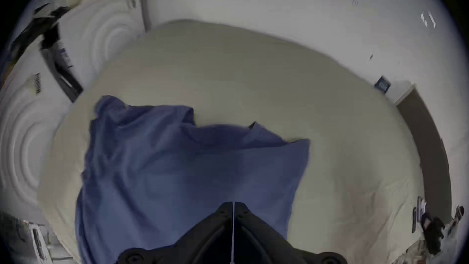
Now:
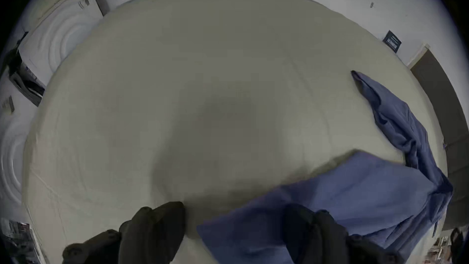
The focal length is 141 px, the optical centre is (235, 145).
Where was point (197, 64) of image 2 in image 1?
[298, 130]
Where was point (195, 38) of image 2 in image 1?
[288, 107]
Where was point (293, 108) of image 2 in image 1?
[333, 157]
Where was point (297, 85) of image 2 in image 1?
[334, 145]
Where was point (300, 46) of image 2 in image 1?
[333, 119]
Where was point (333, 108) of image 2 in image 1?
[346, 156]
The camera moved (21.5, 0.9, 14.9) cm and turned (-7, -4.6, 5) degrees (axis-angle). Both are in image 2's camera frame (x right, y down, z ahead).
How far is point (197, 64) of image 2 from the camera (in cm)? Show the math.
In image 1: (298, 130)
Lens distortion: too large to triangulate
Estimated depth ≈ 14.6 cm
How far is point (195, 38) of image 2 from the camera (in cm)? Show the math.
In image 1: (288, 107)
Lens distortion: too large to triangulate
Estimated depth ≈ 16.7 cm
